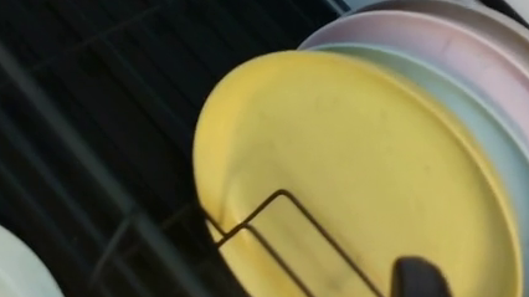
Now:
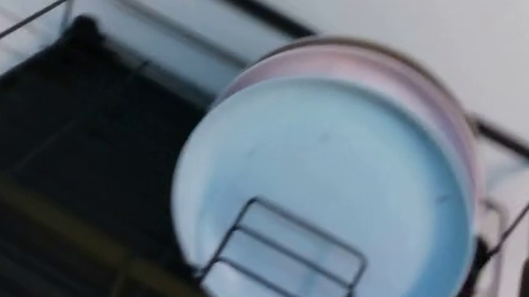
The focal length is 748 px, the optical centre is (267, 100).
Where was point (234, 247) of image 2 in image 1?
[260, 224]
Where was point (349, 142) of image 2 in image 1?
[411, 162]
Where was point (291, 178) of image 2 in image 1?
[337, 174]
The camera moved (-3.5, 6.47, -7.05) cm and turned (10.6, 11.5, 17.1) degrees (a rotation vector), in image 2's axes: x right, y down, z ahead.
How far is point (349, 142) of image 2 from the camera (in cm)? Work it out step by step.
Match in image 1: (411, 162)
Lens distortion: small
Without the rotation = (411, 162) rotated by (-10.6, -11.5, -17.1) degrees = (295, 277)
Parallax in y = 277 - 142 = 135 px
Pixels from centre = 277 - 100 = 177 px
Depth = (focal length * move down - pixels from centre * move ahead) / parallax = (748 * 6.47 - 177 * (-7.05)) / 135 = (4839.56 - (-1247.85)) / 135 = 6087.41 / 135 = 45.1 cm
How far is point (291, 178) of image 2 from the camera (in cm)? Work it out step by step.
Match in image 1: (337, 174)
Lens distortion: small
Without the rotation = (337, 174) rotated by (-10.6, -11.5, -17.1) degrees = (228, 314)
Parallax in y = 314 - 178 = 136 px
Pixels from centre = 314 - 100 = 214 px
Depth = (focal length * move down - pixels from centre * move ahead) / parallax = (748 * 6.47 - 214 * (-7.05)) / 136 = (4839.56 - (-1508.7)) / 136 = 6348.26 / 136 = 46.7 cm
